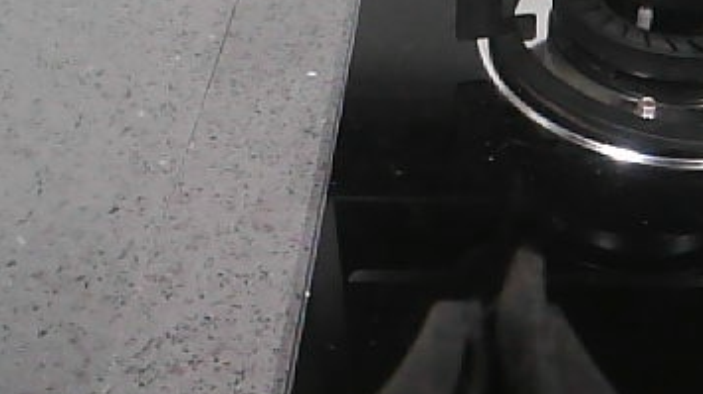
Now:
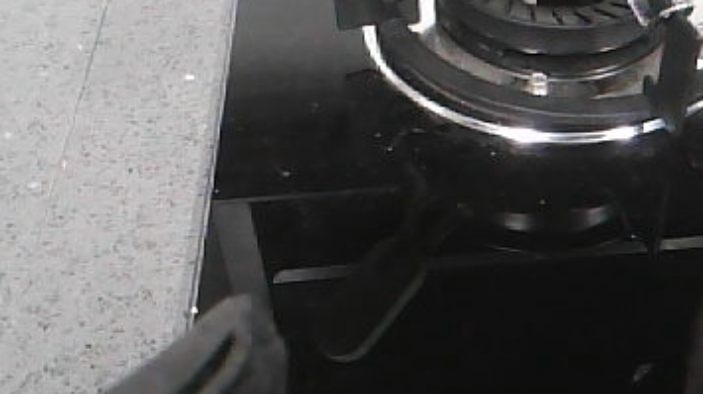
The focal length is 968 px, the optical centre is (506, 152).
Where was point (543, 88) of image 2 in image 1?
[652, 112]
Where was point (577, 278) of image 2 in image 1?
[675, 300]
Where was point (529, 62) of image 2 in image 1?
[640, 86]
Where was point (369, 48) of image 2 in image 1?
[482, 60]
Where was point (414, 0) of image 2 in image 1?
[532, 18]
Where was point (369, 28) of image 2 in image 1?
[483, 41]
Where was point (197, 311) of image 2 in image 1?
[309, 295]
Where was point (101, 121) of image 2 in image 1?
[228, 108]
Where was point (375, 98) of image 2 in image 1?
[486, 108]
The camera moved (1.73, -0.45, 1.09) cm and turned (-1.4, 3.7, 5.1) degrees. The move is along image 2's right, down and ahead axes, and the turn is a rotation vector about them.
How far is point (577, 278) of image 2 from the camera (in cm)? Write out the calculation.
In image 1: (675, 300)
Lens distortion: small
With the camera's turn undone = (675, 300) rotated by (1.4, -3.7, -5.1) degrees = (622, 262)
Shift in x = 622 - 577 = 45 px
Pixels from centre = 622 - 506 = 116 px
Depth = (focal length × move right - pixels from centre × move ahead) / shift = (968 × 1.73 - 116 × 1.09) / 45 = (1674.64 - 126.44) / 45 = 1548.2 / 45 = 34.4 cm
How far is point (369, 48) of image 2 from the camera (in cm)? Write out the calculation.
In image 1: (482, 60)
Lens distortion: small
With the camera's turn undone = (482, 60) rotated by (1.4, -3.7, -5.1) degrees = (410, 41)
Shift in x = 410 - 369 = 41 px
Pixels from centre = 410 - 506 = -96 px
Depth = (focal length × move right - pixels from centre × move ahead) / shift = (968 × 1.73 - (-96) × 1.09) / 41 = (1674.64 - (-104.64)) / 41 = 1779.28 / 41 = 43.4 cm
